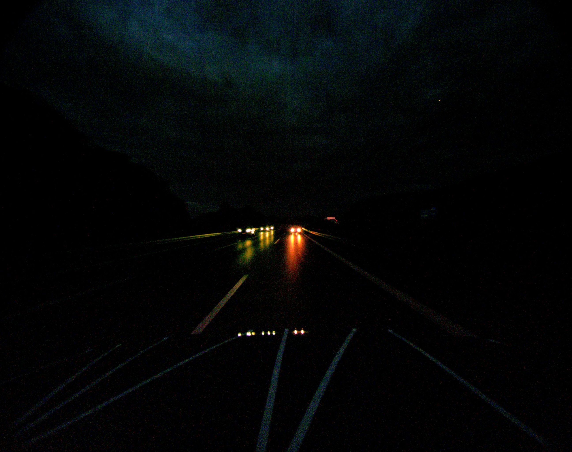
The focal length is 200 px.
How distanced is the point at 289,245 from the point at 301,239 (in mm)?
6324

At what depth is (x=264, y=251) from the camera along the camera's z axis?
13.0 meters

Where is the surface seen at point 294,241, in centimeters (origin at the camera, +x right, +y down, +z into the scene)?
(80, 136, 2089)

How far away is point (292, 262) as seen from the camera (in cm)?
932

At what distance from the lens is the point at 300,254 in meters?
11.3

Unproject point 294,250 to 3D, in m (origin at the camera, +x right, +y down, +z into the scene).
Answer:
(0.51, 1.47, 13.37)

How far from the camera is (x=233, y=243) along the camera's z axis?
19.0m

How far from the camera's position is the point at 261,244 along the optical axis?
692 inches

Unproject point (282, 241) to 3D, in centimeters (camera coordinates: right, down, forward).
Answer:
(-51, 138, 2048)

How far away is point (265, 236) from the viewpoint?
28540mm

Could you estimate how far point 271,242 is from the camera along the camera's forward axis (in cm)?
2041

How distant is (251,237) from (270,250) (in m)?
15.2

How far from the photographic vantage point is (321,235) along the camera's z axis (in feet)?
70.2

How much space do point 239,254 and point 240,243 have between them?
22.1 feet

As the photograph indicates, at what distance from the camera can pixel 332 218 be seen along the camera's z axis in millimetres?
69686
